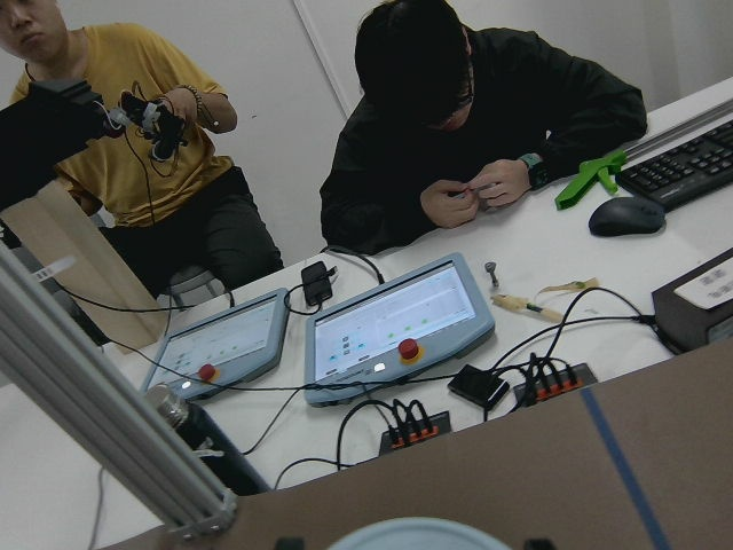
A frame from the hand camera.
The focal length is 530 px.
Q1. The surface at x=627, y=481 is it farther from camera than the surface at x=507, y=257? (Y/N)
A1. N

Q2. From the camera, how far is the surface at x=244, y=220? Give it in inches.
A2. 55.8

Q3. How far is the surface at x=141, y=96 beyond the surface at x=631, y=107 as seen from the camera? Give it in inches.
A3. 14.7

